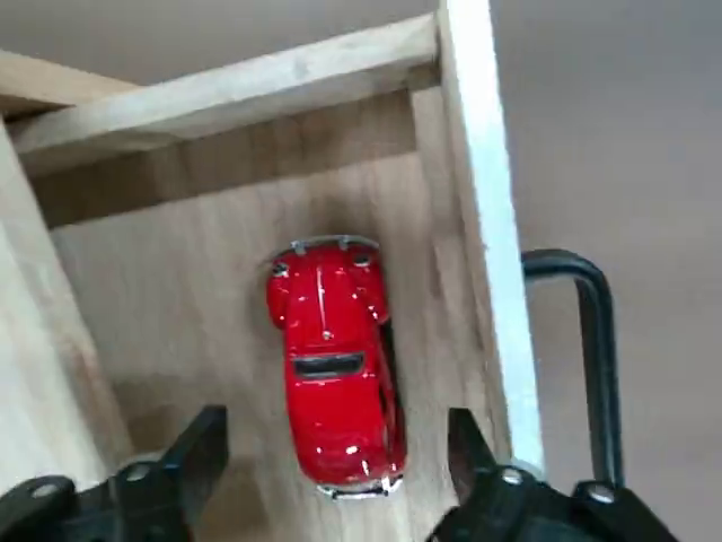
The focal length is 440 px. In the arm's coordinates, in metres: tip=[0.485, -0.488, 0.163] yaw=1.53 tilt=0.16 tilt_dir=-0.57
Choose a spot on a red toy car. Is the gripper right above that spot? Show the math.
Red toy car: pixel (333, 367)
Spot straight below the gripper: (339, 419)
Gap right in the picture: about -0.002 m
Gap up in the picture: about 0.019 m
Picture right, in the arm's axes = (cos(yaw), sin(yaw)) = (cos(1.53), sin(1.53)) = (0.041, 0.999)
Picture up, in the arm's axes = (-sin(yaw), cos(yaw)) = (-0.999, 0.041)
Move = gap right * picture right + gap up * picture up = -0.002 * (0.041, 0.999) + 0.019 * (-0.999, 0.041) = (-0.019, -0.001) m
Target = tip + move = (0.485, -0.488) + (-0.019, -0.001) = (0.466, -0.489) m
Distance to move = sqrt((-0.019)^2 + (-0.001)^2) = 0.019 m
Lined up (within 0.02 m)? 0.019 < 0.02, so yes
